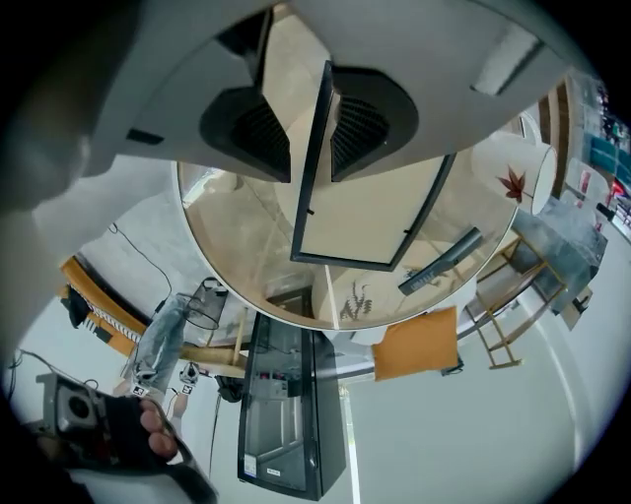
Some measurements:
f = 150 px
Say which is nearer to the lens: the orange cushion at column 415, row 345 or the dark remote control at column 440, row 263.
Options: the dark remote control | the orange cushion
the dark remote control
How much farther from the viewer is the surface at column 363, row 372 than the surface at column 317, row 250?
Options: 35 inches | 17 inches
35 inches
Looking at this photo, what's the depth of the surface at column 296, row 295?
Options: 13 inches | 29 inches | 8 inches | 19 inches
13 inches
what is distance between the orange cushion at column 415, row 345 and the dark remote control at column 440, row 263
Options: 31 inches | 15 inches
31 inches
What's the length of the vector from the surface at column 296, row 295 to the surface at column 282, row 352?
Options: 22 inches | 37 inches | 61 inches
22 inches
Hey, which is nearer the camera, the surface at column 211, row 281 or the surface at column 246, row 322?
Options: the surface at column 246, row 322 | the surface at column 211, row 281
the surface at column 211, row 281
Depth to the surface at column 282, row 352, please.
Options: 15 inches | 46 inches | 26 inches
26 inches
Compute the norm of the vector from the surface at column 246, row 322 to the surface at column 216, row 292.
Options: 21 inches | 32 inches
21 inches
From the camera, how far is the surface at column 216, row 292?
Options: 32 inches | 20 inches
32 inches
